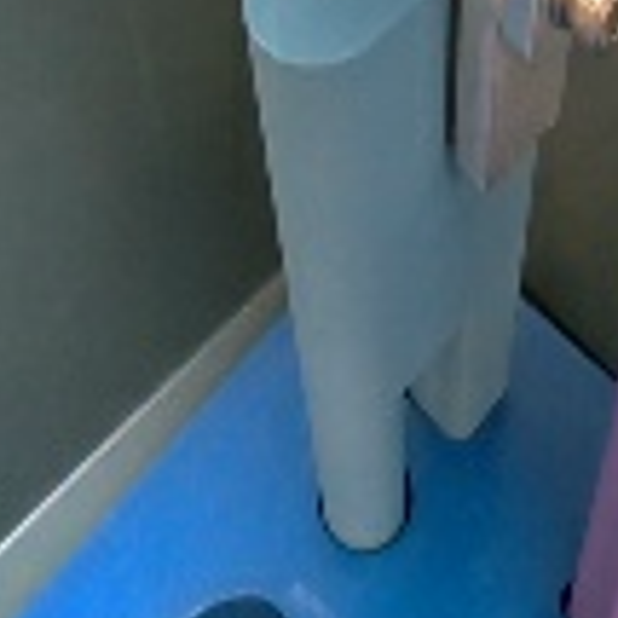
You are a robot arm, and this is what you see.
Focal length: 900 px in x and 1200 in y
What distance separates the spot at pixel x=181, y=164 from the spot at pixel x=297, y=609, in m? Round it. Roughly 0.12 meters.
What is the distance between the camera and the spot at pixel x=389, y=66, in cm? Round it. Roughly 12 centimeters.
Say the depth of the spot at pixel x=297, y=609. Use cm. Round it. Roughly 21 centimeters.
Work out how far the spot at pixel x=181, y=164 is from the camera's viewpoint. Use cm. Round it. Roughly 28 centimeters.
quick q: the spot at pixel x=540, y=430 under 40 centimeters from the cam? Yes.
